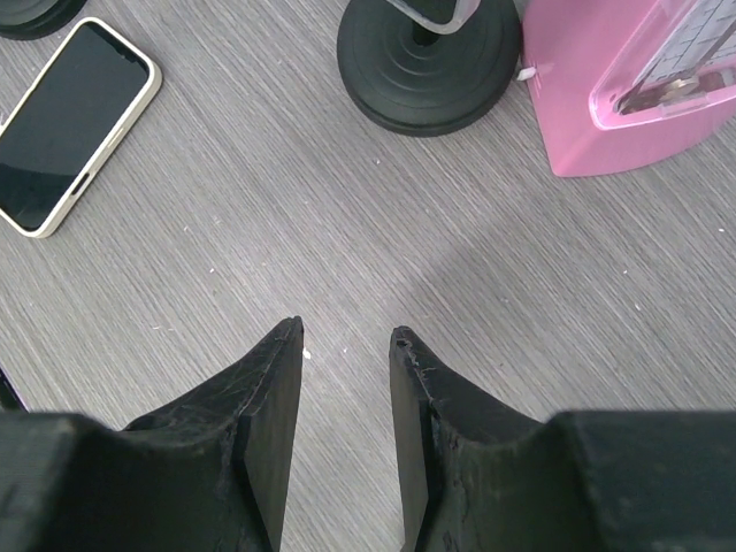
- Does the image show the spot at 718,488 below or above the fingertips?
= below
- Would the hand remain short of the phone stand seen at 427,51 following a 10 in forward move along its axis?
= no
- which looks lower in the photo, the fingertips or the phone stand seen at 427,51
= the fingertips
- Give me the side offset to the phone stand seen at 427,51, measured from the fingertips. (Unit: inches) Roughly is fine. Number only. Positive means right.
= 2
